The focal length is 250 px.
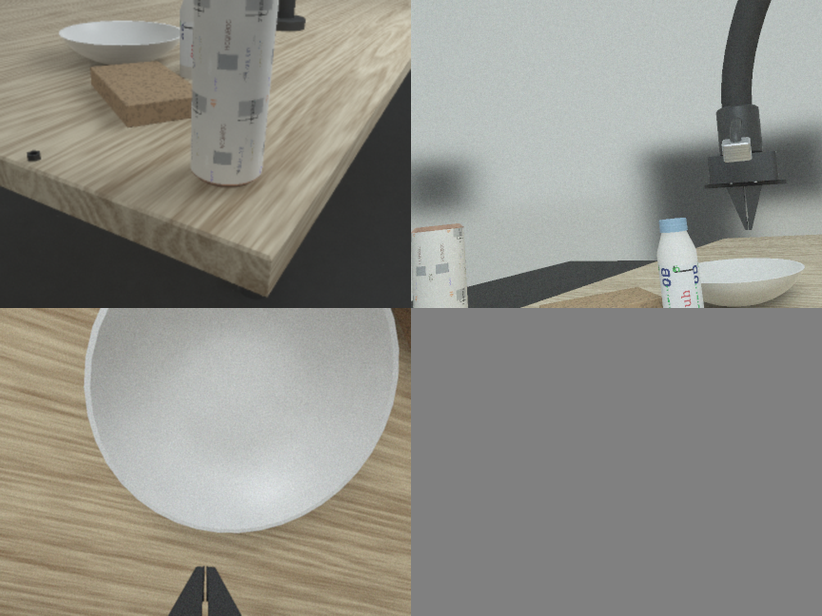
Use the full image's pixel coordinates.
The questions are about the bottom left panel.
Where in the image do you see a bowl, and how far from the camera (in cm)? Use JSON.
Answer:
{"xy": [238, 406], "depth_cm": 17.1}

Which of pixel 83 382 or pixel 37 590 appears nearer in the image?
pixel 83 382

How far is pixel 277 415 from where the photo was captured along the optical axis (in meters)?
0.175

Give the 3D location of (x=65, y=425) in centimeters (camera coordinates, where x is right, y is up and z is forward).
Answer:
(-9.7, 2.5, 17.4)

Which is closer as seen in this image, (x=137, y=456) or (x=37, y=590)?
(x=137, y=456)

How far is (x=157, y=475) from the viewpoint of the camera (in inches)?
6.68

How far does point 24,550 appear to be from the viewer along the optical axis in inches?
8.50

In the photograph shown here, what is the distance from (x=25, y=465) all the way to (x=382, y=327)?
240mm

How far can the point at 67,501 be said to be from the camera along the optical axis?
0.199 metres

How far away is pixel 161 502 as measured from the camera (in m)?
0.165

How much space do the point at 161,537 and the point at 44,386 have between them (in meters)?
0.142

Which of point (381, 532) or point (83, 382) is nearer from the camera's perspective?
point (83, 382)

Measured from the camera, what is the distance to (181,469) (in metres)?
0.178

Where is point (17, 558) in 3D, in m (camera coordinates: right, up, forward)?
(-0.164, -0.084, 0.219)

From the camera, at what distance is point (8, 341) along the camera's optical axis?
15.2 centimetres

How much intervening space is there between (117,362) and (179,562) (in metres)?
0.175

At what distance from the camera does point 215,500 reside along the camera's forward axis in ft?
0.592

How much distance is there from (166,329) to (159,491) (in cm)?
9.9
